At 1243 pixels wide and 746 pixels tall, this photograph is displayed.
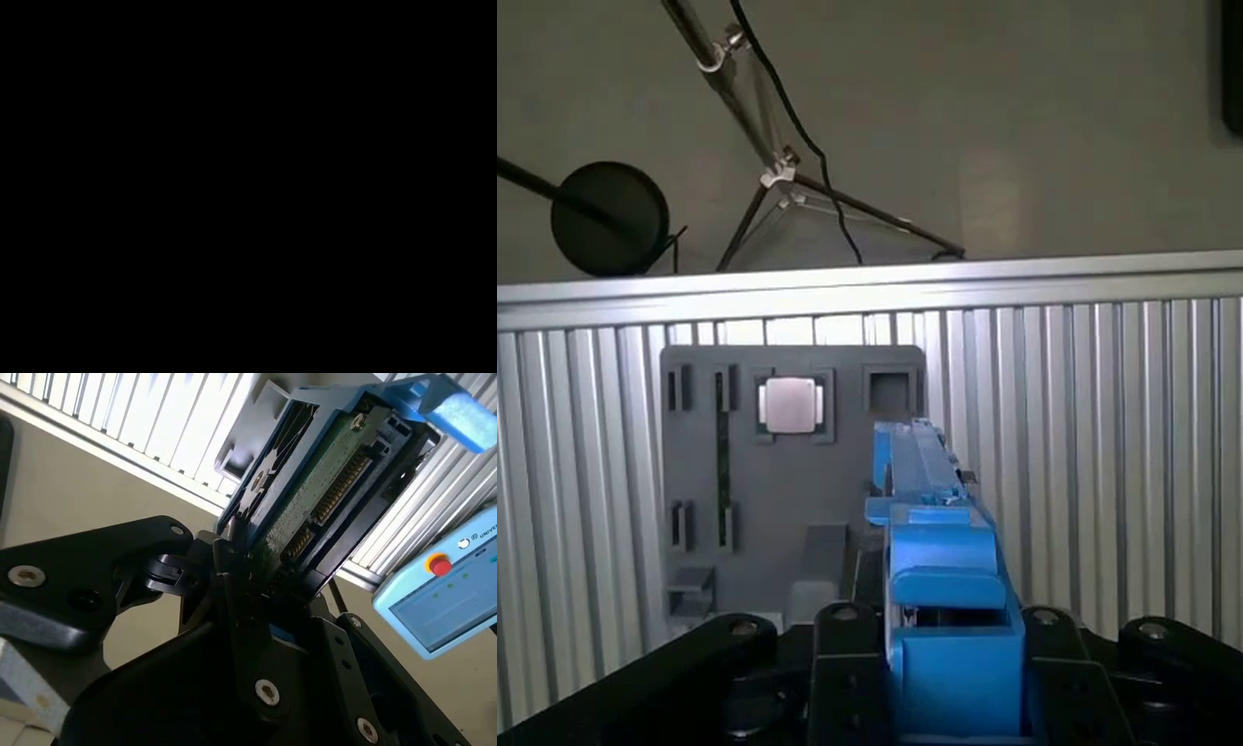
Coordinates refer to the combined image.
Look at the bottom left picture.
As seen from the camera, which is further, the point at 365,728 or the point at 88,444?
the point at 88,444

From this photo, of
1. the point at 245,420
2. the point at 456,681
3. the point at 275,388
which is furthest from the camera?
the point at 456,681

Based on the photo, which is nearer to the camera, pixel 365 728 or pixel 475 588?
pixel 365 728

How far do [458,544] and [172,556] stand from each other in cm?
52.3

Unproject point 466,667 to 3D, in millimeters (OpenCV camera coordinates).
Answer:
(1412, 701, 1959)

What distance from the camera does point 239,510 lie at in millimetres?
174

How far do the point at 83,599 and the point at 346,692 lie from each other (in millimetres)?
68

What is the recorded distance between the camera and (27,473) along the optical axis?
1283 mm

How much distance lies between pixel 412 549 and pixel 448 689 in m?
2.099

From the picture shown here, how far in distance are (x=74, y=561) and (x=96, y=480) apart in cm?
138.9

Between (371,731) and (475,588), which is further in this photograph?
(475,588)

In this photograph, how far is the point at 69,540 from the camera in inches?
3.25

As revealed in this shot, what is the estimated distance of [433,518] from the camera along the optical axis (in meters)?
0.495

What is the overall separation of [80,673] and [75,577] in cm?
2.3

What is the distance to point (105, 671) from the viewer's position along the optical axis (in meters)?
0.067

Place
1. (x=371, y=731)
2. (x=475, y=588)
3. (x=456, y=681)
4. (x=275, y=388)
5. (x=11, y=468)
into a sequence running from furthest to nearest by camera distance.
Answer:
(x=456, y=681)
(x=11, y=468)
(x=475, y=588)
(x=275, y=388)
(x=371, y=731)

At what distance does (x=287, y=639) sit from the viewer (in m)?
0.109

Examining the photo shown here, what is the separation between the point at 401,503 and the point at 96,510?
127.8 centimetres

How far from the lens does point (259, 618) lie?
0.089 meters

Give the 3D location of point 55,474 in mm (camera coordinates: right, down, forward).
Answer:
(-807, -349, 1282)

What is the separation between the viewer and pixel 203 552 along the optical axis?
0.393 ft

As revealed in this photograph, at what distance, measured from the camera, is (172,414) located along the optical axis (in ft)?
1.410

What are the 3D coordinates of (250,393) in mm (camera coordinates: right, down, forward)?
(4, -222, 413)
